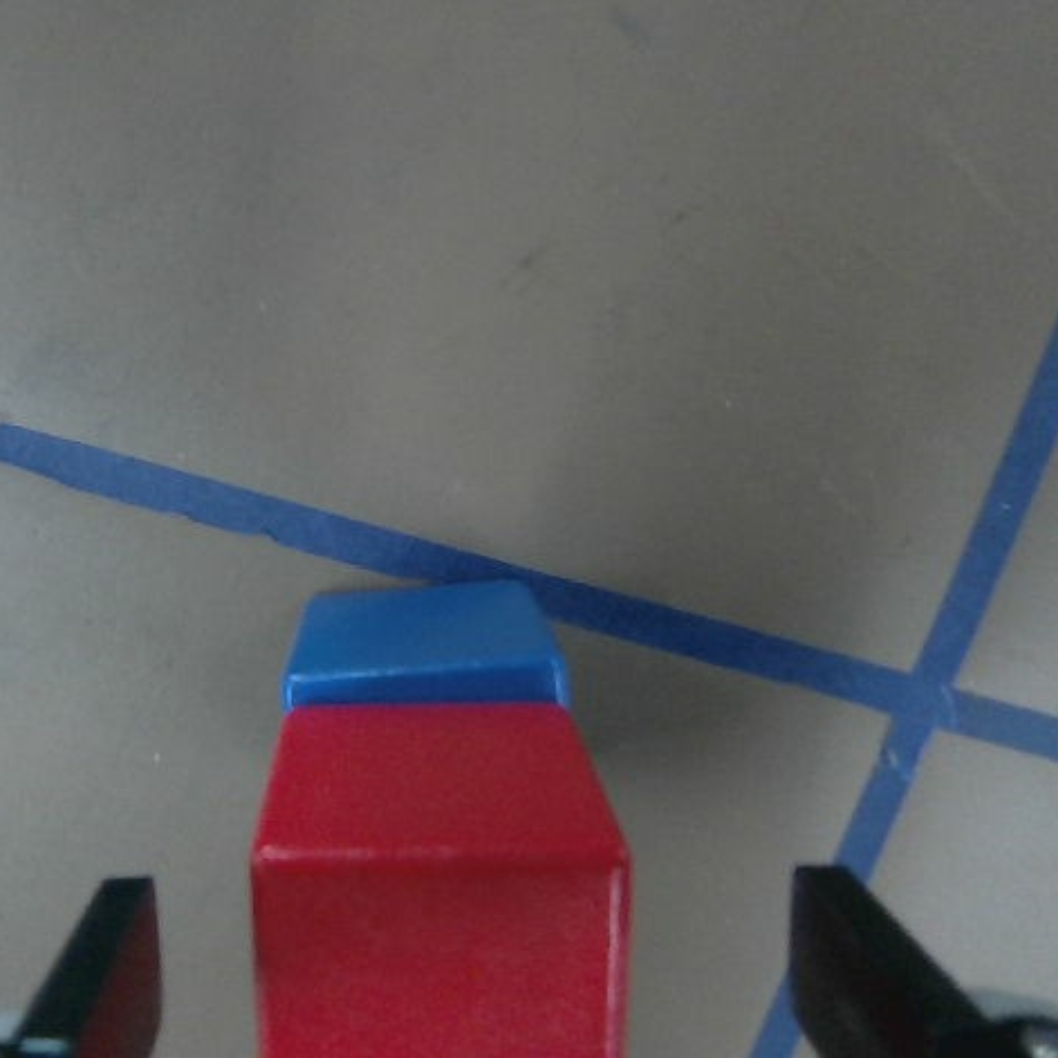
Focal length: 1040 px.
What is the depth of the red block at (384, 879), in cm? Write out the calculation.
Real size ~ 4.9 cm
Opposite edges: (252, 879), (628, 879)
Apparent size = 628 - 252 = 376 px
Depth = focal length * real size / apparent size = 1040 * 4.9 / 376 = 13.6 cm
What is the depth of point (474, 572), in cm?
22.5
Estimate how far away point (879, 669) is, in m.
0.23
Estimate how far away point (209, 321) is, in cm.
21.5
